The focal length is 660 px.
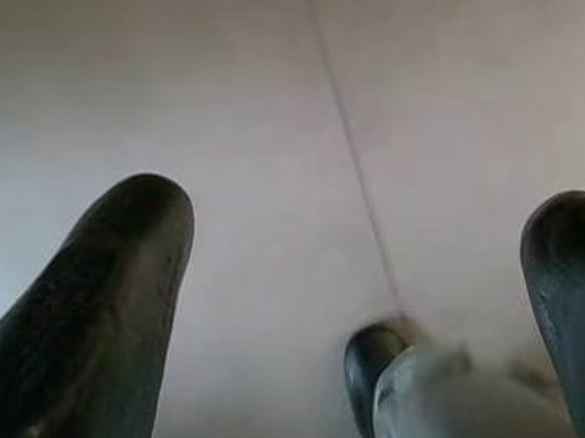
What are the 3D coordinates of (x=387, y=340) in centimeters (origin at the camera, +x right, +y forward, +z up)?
(9.2, 63.1, -11.5)

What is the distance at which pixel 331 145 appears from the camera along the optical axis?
2.133 ft

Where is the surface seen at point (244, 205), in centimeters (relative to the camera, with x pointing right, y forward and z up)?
(-4.8, 66.5, 1.5)

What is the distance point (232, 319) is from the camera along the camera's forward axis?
673 mm

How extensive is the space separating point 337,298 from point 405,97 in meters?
0.21

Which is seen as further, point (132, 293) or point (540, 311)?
point (540, 311)

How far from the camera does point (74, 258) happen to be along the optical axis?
75 mm

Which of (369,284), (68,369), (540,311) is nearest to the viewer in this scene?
(68,369)

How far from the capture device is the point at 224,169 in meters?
0.67

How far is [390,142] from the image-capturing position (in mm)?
644

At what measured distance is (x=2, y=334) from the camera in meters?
0.07

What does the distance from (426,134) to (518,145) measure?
0.09 m

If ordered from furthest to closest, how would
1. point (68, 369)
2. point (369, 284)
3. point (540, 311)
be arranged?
point (369, 284) > point (540, 311) > point (68, 369)

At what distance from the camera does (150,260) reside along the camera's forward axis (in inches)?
3.22

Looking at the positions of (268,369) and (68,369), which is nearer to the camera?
(68,369)

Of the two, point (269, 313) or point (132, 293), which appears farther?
point (269, 313)

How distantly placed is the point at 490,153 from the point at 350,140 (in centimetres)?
13.9

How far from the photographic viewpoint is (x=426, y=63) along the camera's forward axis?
63.5 cm

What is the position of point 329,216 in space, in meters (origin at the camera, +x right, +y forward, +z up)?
(0.038, 0.656, 0.003)

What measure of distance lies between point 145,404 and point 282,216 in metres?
0.58

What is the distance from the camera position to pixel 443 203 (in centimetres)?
64.2

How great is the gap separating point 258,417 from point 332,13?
414mm

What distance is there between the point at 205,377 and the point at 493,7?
47.2cm
